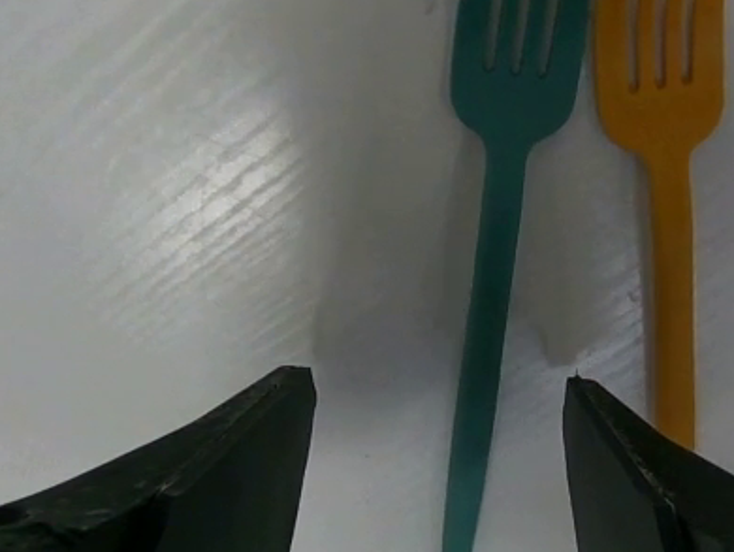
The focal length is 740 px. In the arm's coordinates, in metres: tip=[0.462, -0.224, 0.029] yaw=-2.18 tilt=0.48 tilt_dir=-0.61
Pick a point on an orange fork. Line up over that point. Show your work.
Orange fork: at (657, 112)
Going straight down, the gripper lands at: (435, 364)
Error right in the picture ≈ 0.041 m
Error up in the picture ≈ 0.054 m
Picture right, in the arm's axes = (cos(yaw), sin(yaw)) = (cos(-2.18), sin(-2.18)) = (-0.572, -0.820)
Picture up, in the arm's axes = (-sin(yaw), cos(yaw)) = (0.820, -0.572)
Move = error right × picture right + error up × picture up = 0.041 × (-0.572, -0.820) + 0.054 × (0.820, -0.572) = (0.021, -0.065) m
Target = tip + move = (0.462, -0.224) + (0.021, -0.065) = (0.483, -0.289) m
Distance to move = √(0.021² + (-0.065)²) = 0.068 m
Lined up to begin with (within 0.02 m)? 0.068 ≥ 0.02, so no
